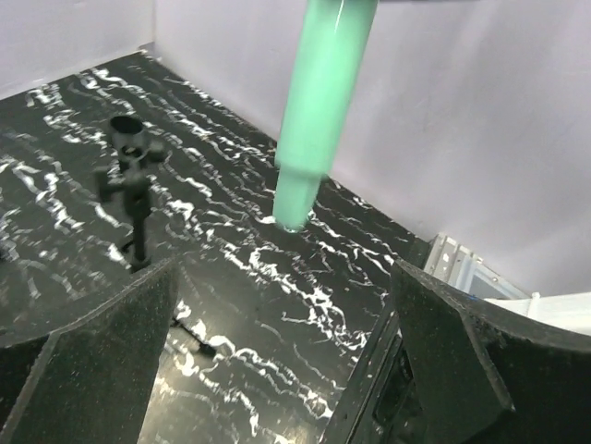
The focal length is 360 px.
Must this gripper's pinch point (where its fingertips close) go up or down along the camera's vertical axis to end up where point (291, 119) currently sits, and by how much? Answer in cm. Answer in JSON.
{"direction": "up", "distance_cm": 7.2}

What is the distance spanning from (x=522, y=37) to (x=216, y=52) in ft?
1.743

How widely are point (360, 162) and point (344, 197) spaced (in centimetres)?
7.3

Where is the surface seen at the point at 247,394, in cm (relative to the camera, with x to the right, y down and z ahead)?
(-5.0, 20.6, 43.9)

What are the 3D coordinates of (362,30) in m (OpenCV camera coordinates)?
(0.034, -0.090, 0.166)

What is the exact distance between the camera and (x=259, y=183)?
0.651 metres

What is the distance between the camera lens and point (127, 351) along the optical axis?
0.104 m

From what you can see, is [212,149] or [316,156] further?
[212,149]

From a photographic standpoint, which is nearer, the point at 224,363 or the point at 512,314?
the point at 512,314

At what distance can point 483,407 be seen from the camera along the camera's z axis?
80 millimetres

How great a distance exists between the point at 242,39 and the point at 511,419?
732 millimetres

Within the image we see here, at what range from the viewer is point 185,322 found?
46.7 centimetres

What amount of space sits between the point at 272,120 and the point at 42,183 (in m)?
0.420

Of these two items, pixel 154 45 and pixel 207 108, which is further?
pixel 154 45

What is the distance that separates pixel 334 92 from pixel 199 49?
67.5cm

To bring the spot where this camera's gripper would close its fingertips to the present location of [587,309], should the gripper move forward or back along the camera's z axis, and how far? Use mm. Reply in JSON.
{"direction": "forward", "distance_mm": 176}

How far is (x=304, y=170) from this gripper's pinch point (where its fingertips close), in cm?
6.4

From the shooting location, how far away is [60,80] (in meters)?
0.656

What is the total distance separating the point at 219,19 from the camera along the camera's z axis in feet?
2.239

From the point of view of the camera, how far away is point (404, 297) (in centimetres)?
13.4

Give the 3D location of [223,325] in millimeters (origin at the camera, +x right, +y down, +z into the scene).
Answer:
(-87, 133, 480)

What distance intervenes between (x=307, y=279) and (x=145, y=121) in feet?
1.349

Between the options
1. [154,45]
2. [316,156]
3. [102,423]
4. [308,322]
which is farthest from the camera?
[154,45]

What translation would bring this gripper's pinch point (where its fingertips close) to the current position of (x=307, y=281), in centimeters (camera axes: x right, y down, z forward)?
(3.2, 6.9, 41.1)

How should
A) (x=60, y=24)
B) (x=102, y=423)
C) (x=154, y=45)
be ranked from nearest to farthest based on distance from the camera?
(x=102, y=423)
(x=60, y=24)
(x=154, y=45)

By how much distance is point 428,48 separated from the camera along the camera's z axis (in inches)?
20.69

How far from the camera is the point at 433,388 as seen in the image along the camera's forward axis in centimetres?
10.8
